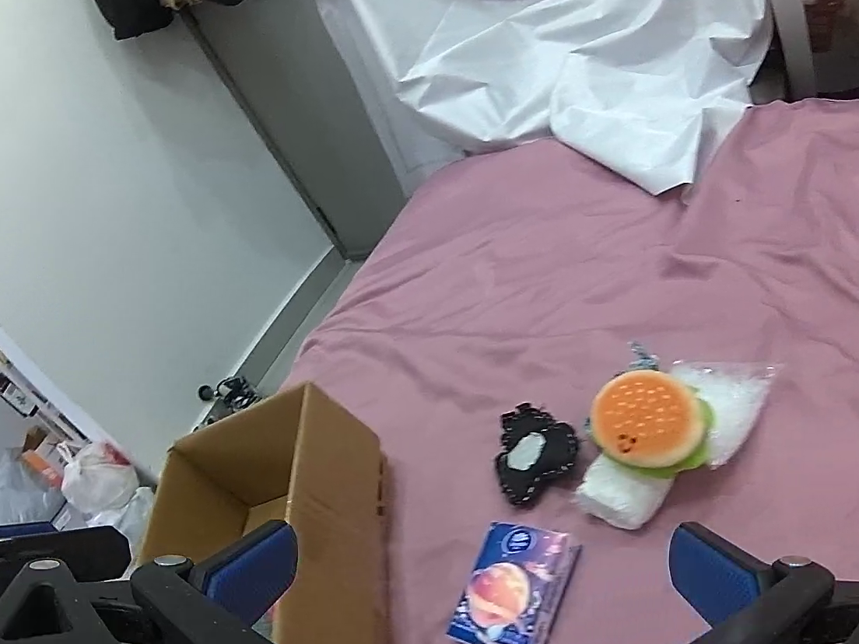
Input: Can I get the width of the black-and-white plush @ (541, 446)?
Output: 5.2 centimetres
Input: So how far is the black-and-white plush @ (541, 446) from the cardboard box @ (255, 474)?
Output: 23.5 centimetres
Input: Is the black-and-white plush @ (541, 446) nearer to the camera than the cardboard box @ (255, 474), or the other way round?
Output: the black-and-white plush
